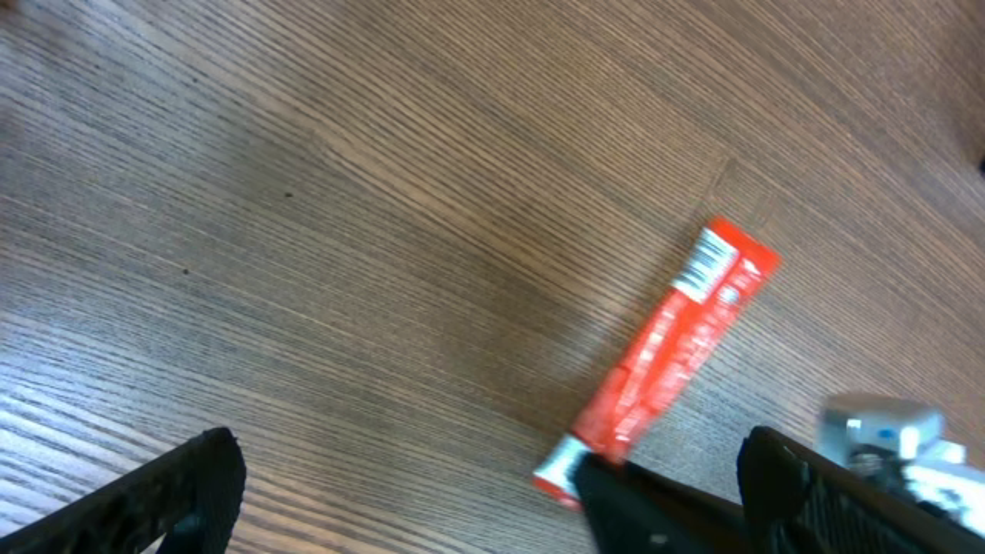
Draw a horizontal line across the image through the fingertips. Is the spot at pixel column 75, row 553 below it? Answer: Yes.
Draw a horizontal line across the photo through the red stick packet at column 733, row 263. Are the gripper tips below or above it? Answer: The gripper tips appear below the red stick packet at column 733, row 263 in the photo.
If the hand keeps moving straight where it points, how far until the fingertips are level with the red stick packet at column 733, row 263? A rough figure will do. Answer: Approximately 15 cm.
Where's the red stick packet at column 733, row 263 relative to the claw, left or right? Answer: Right, as far as I can tell.
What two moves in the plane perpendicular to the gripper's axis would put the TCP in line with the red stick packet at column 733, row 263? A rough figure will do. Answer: Move the gripper 12 cm to the right and 3 cm down.
